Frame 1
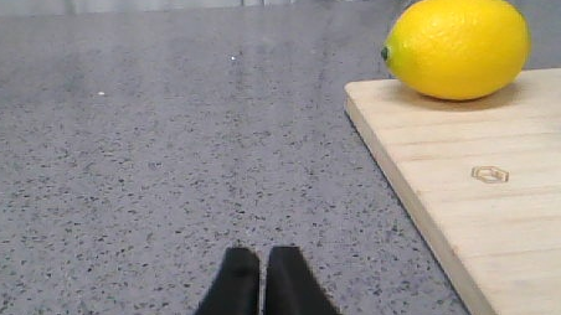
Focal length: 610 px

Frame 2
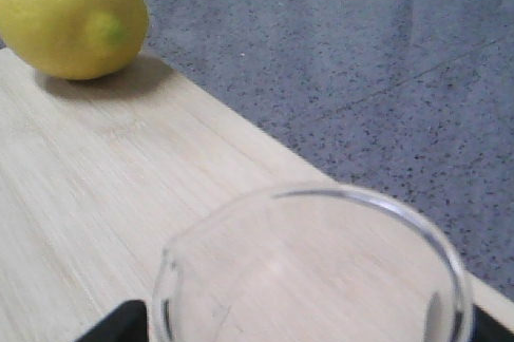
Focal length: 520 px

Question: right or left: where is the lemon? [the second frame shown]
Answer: Left.

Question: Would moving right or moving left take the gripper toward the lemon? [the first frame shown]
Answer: Right.

